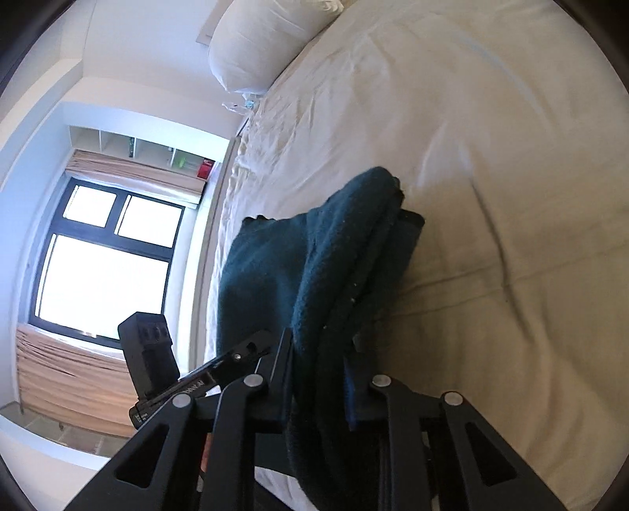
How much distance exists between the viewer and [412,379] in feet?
0.509

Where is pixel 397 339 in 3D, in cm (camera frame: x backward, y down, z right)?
(-17.5, 5.4, 6.5)

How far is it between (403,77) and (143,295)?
242.1 cm

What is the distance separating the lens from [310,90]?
47.1 cm

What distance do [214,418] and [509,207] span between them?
196mm

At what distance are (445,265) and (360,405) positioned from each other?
5.03 inches

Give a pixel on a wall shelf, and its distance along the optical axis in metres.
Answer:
(137, 149), 1.654 metres

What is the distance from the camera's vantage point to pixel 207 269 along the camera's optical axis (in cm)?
133.9

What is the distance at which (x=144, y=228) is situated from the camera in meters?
1.959

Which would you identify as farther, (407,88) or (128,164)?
(128,164)

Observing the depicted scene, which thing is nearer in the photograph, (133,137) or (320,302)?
(320,302)

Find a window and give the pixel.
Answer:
(106, 267)

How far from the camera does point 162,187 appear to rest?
6.309 ft

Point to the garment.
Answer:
(275, 267)

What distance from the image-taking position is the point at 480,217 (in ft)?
0.451

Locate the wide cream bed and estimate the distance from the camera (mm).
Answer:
(491, 197), 131 mm

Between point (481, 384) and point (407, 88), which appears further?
point (407, 88)

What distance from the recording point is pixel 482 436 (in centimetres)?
4.7

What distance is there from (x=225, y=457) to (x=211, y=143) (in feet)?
7.189

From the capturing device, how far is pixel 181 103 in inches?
56.10

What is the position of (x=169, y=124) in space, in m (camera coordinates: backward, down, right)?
(-1.421, -1.190, -1.178)
